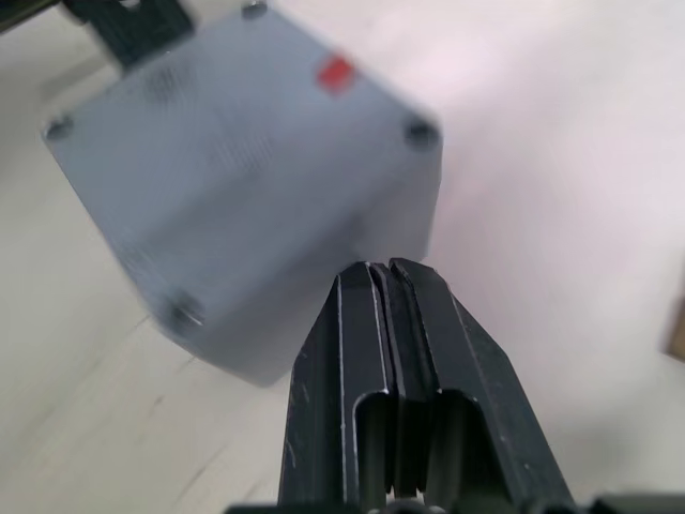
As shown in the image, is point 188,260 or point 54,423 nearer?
point 188,260

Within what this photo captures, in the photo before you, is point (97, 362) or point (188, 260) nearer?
point (188, 260)

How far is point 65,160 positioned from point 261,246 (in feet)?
0.180

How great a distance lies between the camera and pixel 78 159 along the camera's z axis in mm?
94

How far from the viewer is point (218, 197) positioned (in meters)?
0.084

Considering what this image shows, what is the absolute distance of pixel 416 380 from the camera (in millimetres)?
61

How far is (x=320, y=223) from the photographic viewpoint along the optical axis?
0.257ft

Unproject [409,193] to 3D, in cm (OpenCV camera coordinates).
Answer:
(1.4, -1.2, 8.9)

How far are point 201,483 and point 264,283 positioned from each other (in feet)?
0.203

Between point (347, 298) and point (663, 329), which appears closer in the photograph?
point (347, 298)

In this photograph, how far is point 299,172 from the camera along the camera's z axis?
0.275 ft

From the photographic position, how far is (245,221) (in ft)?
0.264

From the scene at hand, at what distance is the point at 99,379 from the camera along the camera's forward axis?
0.118 m

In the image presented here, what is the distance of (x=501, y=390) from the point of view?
0.196 feet

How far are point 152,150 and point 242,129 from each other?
0.021 metres

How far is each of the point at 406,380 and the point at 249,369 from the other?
4.5 cm

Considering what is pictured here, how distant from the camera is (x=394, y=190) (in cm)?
8.4

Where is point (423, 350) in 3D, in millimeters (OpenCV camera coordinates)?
(12, 15, 63)

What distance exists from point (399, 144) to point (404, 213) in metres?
0.016

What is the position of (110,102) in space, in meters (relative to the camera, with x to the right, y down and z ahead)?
(-0.056, -0.036, 0.101)
